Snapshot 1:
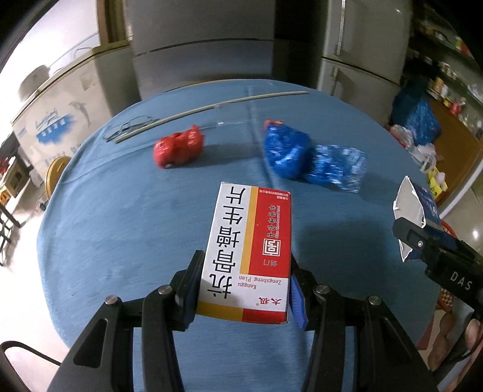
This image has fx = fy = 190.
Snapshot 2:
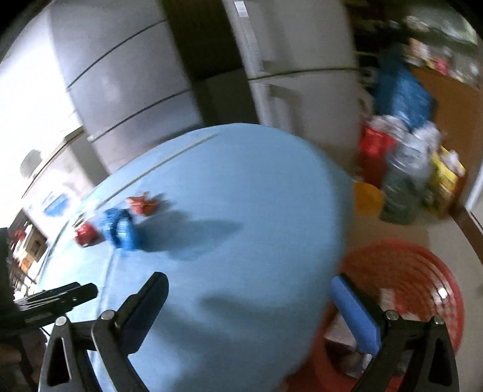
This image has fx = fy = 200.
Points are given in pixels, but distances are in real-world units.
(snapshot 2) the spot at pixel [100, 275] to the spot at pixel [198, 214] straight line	22.1 centimeters.
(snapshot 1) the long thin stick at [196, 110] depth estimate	38.8 centimeters.
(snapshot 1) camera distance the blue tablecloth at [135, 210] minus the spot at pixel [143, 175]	-4.1 centimeters.
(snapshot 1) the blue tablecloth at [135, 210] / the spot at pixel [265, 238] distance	19.4 centimeters.
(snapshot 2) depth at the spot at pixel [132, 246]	26.1 centimeters.
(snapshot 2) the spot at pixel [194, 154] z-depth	51.9 centimeters.
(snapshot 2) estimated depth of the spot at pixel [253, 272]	20.3 centimeters.
